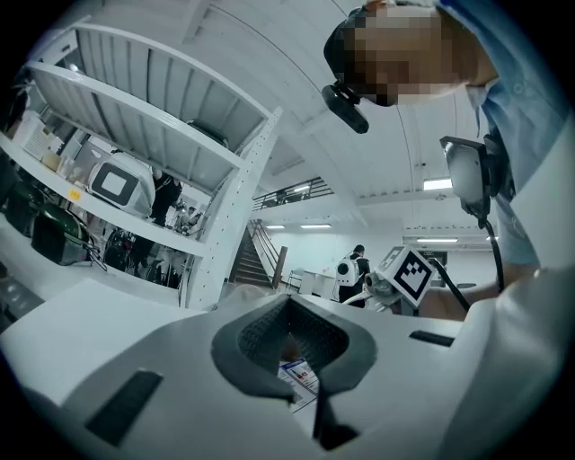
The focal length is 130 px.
the spot at pixel (x=388, y=120) camera depth: 1.16 m
the spot at pixel (x=183, y=249) camera depth: 0.42 m
the spot at pixel (x=386, y=123) camera depth: 1.21 m
the spot at pixel (x=303, y=138) camera depth: 1.66 m
the spot at pixel (x=193, y=152) camera depth: 0.56 m
the spot at pixel (x=303, y=135) camera depth: 1.62 m
